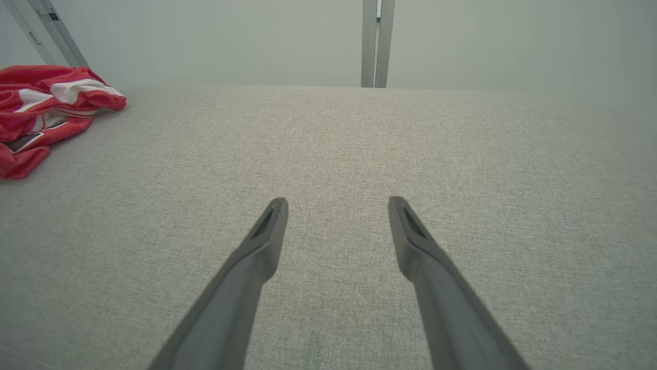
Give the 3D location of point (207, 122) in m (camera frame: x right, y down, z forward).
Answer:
(-0.179, -0.091, 0.373)

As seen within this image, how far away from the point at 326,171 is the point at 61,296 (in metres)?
0.266

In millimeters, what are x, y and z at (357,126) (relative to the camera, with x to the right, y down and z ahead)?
(39, -76, 339)

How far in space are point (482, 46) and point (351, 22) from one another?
13.45 inches

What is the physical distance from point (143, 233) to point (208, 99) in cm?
28.2

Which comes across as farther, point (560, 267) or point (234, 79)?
point (234, 79)

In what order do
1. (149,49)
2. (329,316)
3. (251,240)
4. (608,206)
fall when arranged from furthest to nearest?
(149,49) → (608,206) → (329,316) → (251,240)

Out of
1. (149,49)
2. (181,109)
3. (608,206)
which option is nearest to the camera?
(608,206)

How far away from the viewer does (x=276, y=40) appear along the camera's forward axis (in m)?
0.717

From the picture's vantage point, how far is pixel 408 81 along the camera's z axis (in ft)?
2.397

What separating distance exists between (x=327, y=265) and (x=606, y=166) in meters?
0.334

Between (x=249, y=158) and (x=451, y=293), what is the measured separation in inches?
10.80

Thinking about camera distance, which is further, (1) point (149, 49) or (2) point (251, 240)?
(1) point (149, 49)

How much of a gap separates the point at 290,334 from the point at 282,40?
748 mm

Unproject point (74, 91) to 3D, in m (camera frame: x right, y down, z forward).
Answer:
(-0.387, -0.140, 0.367)

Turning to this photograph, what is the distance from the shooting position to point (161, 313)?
194mm

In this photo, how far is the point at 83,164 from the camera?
12.58 inches

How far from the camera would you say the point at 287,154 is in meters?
0.302

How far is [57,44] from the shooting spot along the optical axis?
75.7cm

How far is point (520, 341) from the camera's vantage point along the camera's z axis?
16.5cm

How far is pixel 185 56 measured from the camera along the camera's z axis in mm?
792

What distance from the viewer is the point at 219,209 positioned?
0.249m

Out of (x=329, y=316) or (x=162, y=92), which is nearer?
(x=329, y=316)
